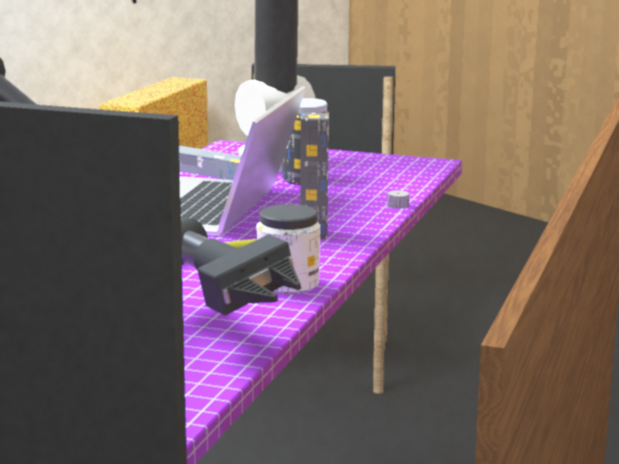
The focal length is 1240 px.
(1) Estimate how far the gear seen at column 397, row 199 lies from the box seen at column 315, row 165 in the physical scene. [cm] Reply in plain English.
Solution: About 25 centimetres, straight-line.
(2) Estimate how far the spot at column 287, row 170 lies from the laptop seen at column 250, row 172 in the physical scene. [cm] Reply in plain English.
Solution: About 29 centimetres, straight-line.
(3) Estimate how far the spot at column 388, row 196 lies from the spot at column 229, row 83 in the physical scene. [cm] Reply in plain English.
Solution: About 341 centimetres, straight-line.
